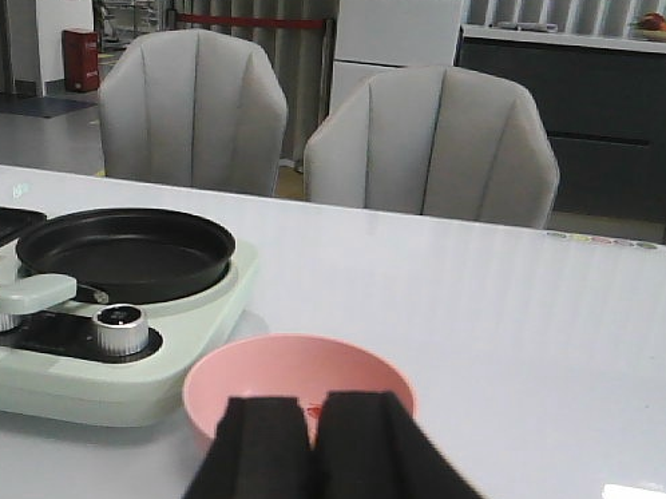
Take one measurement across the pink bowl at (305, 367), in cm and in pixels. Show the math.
True span ~ 13.0 cm
Edges: (183, 395), (404, 376)
Span in pixels = sqrt((404 - 183)**2 + (395 - 376)**2) = 222 px
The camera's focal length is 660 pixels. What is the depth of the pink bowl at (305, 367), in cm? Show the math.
Distance = focal length * true span / span in pixels = 660 * 13.0 / 222 = 38.6 cm
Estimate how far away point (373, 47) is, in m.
3.117
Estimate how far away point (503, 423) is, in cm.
45.7
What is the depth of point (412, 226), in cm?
85.0
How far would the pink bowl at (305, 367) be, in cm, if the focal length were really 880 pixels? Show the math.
Distance = focal length * true span / span in pixels = 880 * 13.0 / 222 = 51.5 cm
